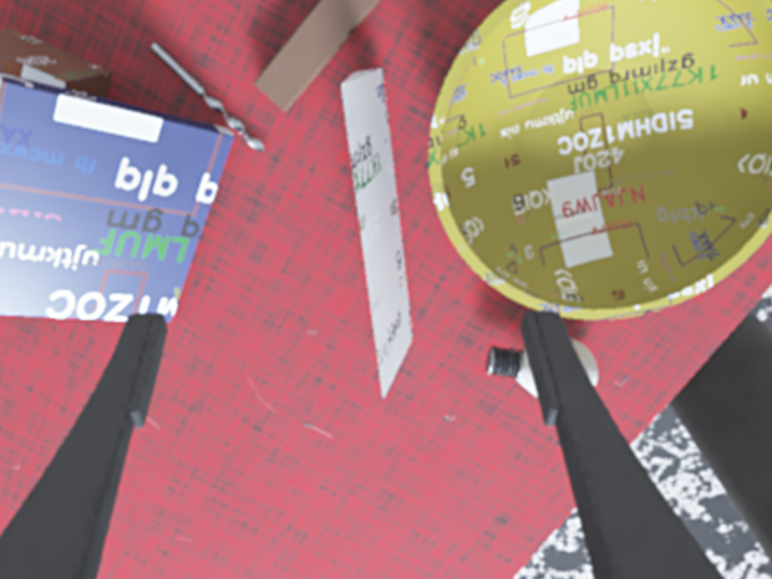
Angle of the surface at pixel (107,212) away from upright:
52°
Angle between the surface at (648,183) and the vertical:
66°
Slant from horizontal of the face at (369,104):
78°
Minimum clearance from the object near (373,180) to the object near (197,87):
1.6 inches
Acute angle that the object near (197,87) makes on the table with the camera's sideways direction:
45°
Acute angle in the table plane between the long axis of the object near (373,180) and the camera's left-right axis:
83°
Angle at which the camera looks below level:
67°
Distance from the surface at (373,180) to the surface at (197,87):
3.4 inches
